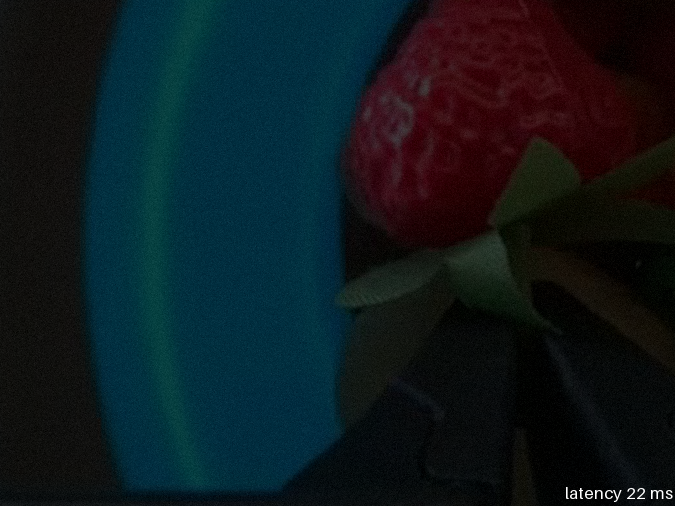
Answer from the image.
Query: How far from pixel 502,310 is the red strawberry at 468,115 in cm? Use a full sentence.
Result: The segment joining the red strawberry at 468,115 and pixel 502,310 has a length of 2.3 cm.
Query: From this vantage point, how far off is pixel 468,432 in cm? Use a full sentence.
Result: The distance between the lens and pixel 468,432 is 6.8 cm.
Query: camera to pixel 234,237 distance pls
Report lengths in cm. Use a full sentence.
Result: Along the camera's viewing axis, pixel 234,237 is 12.8 cm out.
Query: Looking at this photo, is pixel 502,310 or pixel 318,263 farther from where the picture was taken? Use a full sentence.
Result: Of pixel 502,310 and pixel 318,263, the more remote from the camera is pixel 318,263.
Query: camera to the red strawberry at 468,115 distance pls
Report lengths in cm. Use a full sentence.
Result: From where the picture was taken, the red strawberry at 468,115 is about 9.6 cm away.
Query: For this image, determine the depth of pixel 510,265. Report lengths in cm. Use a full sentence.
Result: From the viewpoint of this photo, pixel 510,265 is 9.2 cm away.
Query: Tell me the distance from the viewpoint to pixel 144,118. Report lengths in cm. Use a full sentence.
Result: Pixel 144,118 lies at roughly 11.5 cm from the camera.
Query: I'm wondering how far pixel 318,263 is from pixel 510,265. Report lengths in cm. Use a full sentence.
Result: The distance of pixel 510,265 from pixel 318,263 is about 4.9 cm.
